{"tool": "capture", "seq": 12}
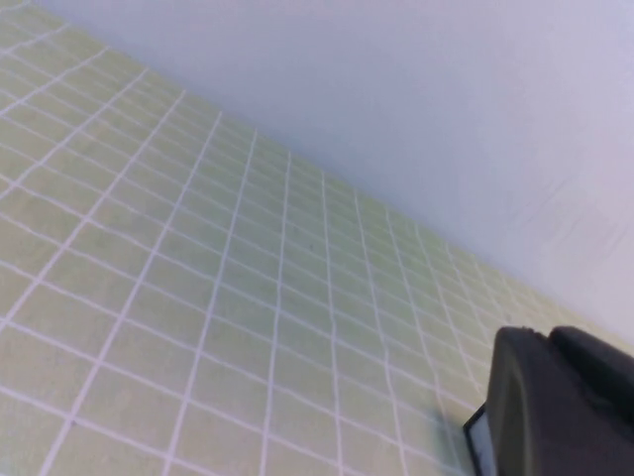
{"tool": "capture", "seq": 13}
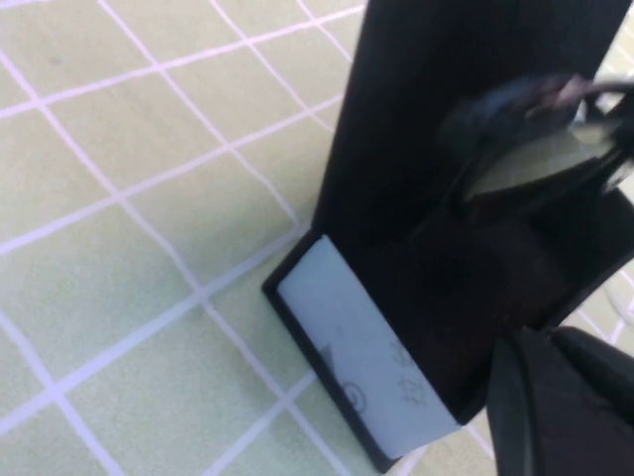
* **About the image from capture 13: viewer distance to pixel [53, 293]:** 15.8cm.
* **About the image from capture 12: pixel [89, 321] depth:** 33.3cm.
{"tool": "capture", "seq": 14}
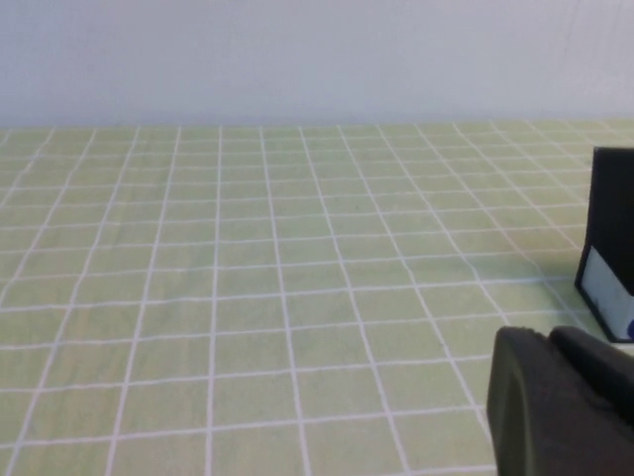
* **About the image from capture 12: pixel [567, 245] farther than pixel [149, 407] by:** 52.3cm.
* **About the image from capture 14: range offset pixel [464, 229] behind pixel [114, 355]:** 14.9cm.
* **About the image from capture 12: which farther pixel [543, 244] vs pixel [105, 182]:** Pixel [543, 244].
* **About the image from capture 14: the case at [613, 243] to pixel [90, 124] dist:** 58.5cm.
